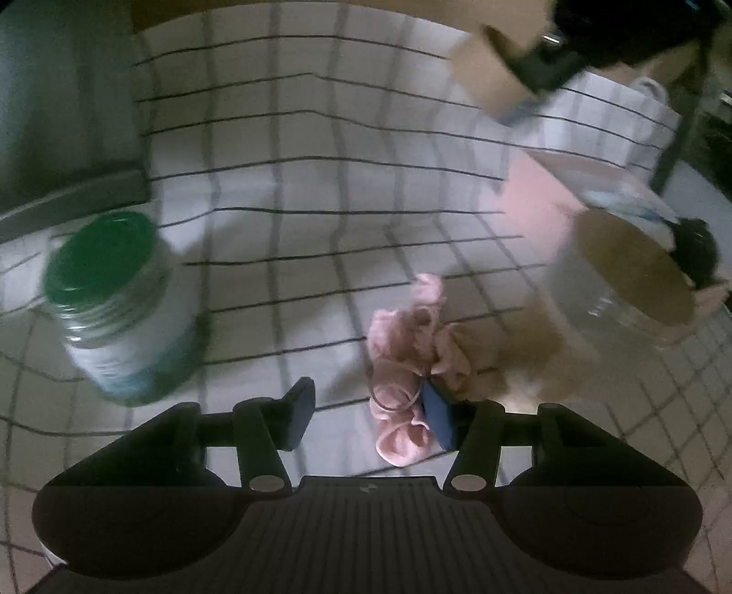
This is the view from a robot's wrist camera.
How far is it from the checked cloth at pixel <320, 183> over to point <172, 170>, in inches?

5

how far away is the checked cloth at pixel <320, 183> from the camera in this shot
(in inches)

10

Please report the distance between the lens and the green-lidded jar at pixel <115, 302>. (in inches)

5

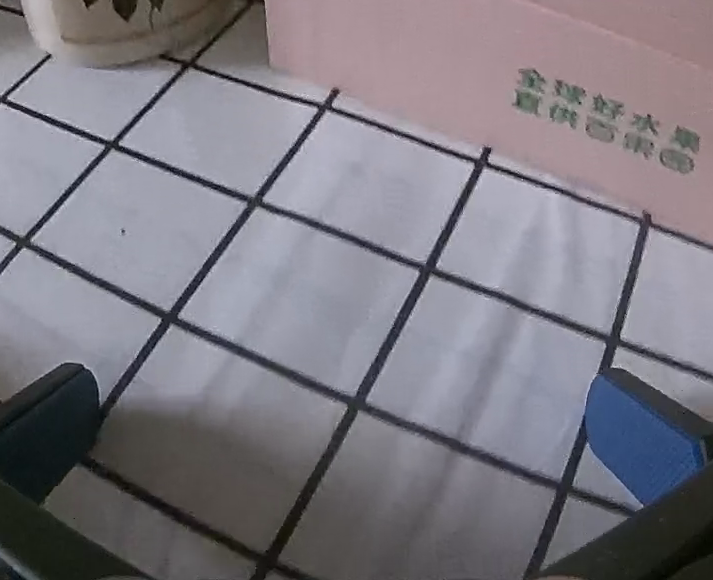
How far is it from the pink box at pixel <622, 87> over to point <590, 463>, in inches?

3

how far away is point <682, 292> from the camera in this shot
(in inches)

7

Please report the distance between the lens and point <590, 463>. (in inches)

6

